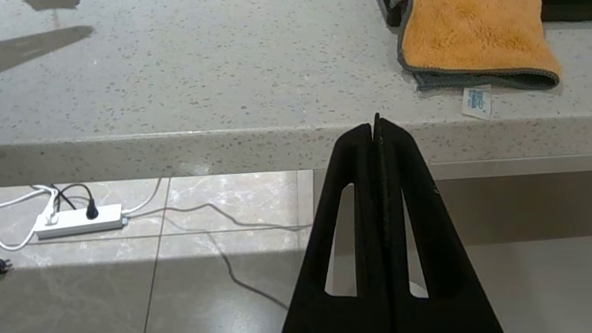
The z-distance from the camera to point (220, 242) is 1.4 metres.
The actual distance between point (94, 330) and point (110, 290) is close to 0.1 metres.
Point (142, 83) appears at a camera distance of 0.4 metres.
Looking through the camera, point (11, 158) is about 0.3 metres away.
